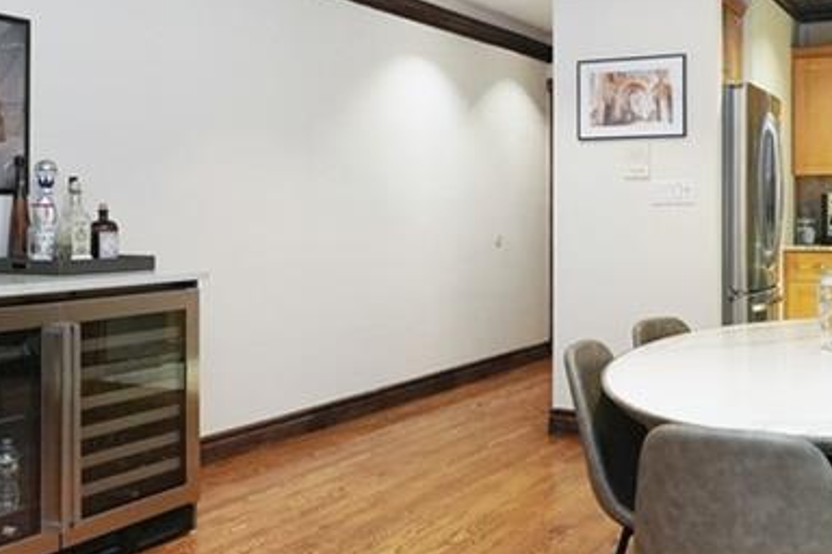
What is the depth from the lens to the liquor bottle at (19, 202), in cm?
332.1
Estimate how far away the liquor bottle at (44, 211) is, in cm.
333.6
